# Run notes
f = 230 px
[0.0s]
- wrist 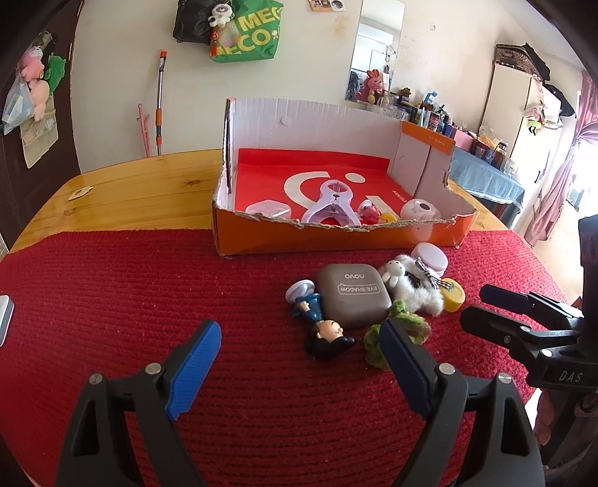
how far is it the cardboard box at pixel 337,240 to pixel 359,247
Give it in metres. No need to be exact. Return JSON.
{"result_m": 0.03}
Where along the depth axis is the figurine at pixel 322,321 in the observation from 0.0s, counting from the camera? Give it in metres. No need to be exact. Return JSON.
{"result_m": 0.13}
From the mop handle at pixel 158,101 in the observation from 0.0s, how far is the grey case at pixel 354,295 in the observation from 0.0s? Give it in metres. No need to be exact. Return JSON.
{"result_m": 1.32}
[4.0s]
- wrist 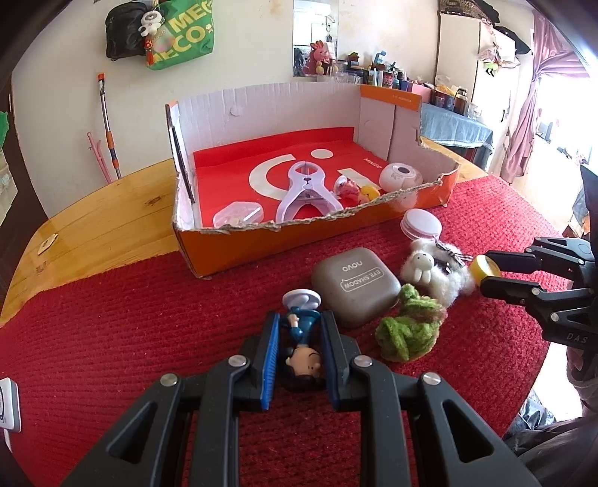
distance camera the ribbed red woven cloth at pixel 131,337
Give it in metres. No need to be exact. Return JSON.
{"result_m": 0.12}
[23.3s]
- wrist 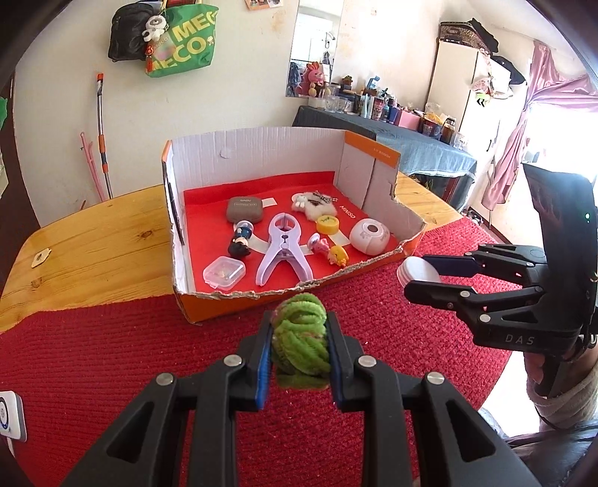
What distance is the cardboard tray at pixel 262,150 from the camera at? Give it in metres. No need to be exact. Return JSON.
{"result_m": 0.31}
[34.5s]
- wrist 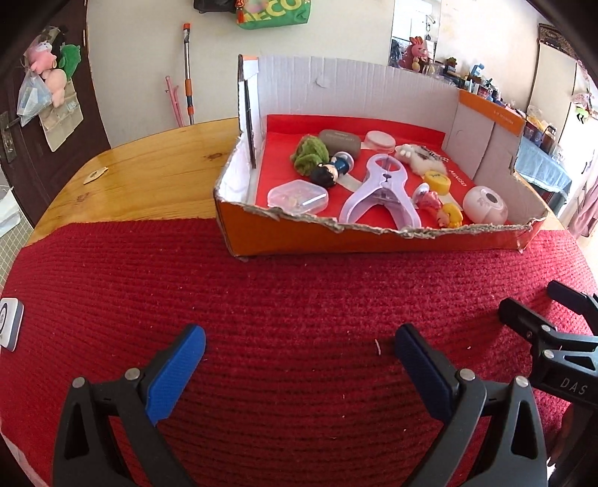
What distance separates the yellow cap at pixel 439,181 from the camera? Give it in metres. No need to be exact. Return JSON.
{"result_m": 0.19}
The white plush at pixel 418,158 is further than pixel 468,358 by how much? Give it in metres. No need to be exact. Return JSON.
{"result_m": 0.12}
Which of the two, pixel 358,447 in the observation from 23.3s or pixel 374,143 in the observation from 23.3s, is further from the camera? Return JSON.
{"result": "pixel 374,143 in the observation from 23.3s"}
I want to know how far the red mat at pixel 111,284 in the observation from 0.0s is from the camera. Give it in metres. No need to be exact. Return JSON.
{"result_m": 0.14}
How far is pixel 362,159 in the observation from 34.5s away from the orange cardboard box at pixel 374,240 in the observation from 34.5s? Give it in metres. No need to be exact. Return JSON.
{"result_m": 0.16}
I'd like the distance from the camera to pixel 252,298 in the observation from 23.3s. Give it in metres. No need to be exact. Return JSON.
{"result_m": 0.18}
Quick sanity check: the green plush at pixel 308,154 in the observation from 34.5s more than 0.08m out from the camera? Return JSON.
{"result": true}
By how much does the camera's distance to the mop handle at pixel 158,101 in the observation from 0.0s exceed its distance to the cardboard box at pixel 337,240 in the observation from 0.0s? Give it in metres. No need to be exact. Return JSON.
{"result_m": 0.63}
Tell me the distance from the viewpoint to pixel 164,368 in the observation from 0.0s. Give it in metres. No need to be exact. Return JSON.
{"result_m": 0.07}
